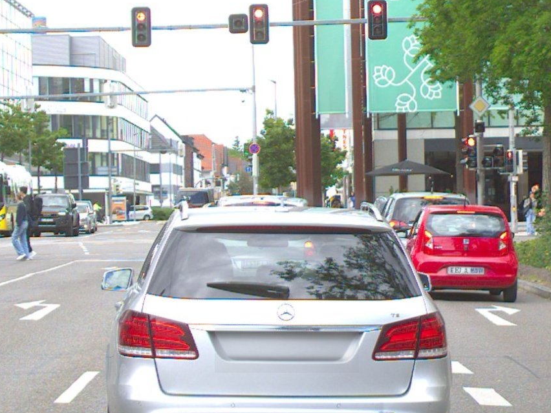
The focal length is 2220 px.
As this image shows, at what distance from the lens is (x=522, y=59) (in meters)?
44.5

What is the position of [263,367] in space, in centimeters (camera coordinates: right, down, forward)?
(-6, 78, 1086)

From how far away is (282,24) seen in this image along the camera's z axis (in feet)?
188

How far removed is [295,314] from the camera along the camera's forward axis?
427 inches

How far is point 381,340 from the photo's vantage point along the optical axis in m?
10.8

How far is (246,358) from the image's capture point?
10.7 metres

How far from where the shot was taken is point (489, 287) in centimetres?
3323

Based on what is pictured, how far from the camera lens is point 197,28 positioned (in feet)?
189

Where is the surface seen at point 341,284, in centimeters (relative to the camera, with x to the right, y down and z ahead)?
(33, 38, 1092)

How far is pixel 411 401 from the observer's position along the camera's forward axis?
1089cm

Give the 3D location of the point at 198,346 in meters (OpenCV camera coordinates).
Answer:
(-0.38, 0.69, 10.90)

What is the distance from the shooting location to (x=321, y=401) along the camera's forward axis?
35.5ft

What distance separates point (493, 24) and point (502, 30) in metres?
0.23
